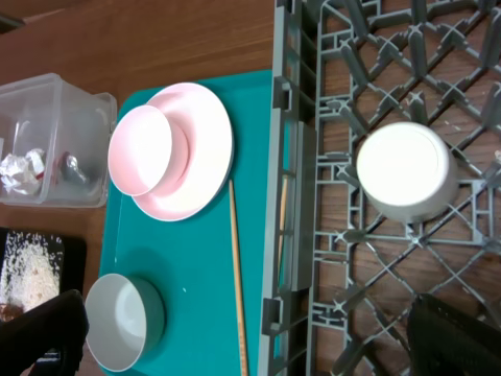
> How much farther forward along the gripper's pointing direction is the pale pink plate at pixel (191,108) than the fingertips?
38.7 cm
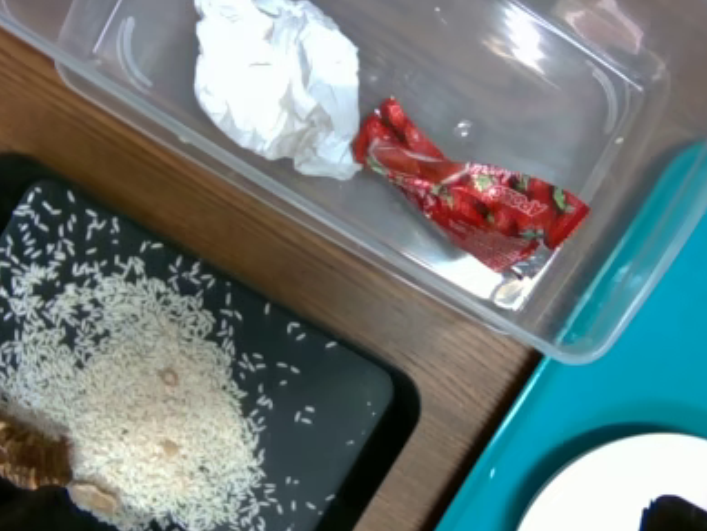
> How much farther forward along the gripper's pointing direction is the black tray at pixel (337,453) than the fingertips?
21.9 cm
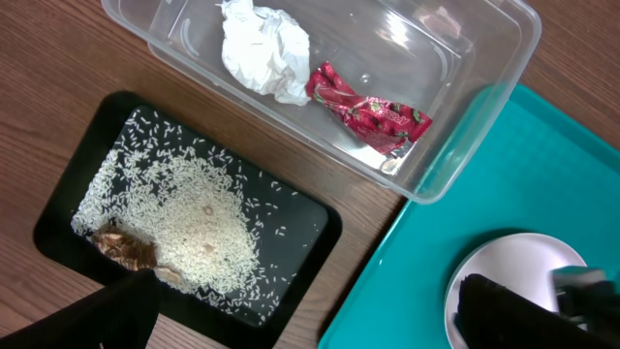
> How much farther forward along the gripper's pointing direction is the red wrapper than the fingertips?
22.9 cm
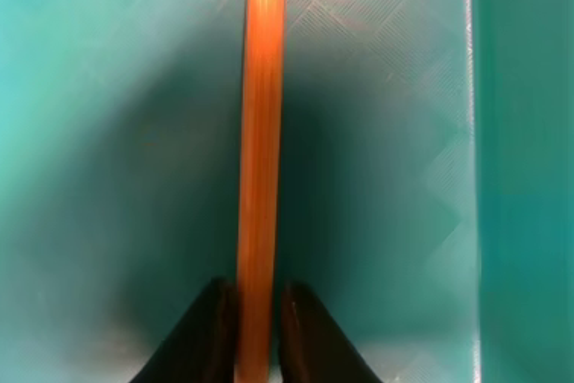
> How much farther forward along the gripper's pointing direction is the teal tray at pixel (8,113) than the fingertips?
1.8 cm
